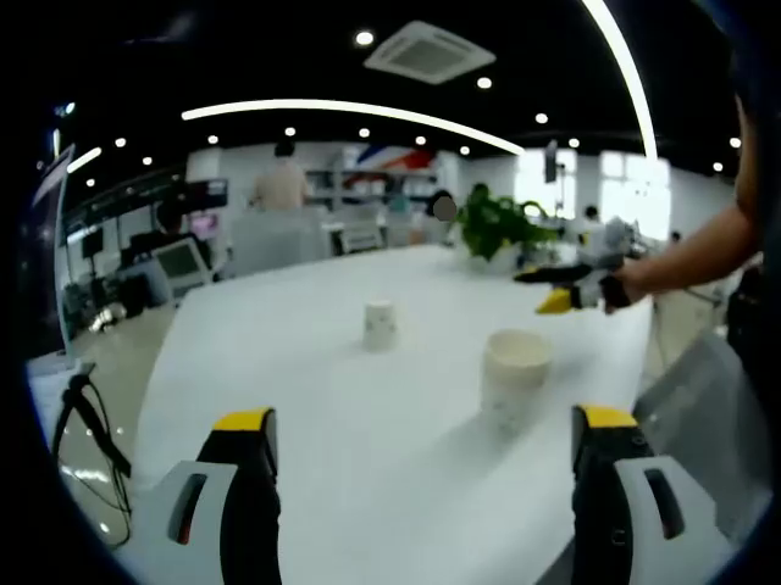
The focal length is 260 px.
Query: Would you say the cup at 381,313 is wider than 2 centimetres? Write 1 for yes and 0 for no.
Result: 1
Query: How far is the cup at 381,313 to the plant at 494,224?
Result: 54.0 centimetres
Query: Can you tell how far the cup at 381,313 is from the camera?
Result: 42.2 centimetres
